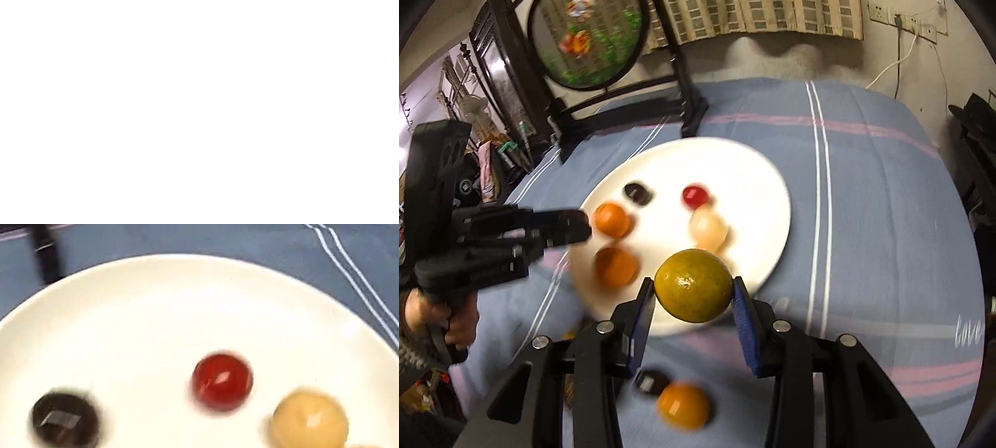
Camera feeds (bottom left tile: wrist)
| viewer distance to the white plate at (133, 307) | 26.3 cm |
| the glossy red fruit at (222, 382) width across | 3.1 cm |
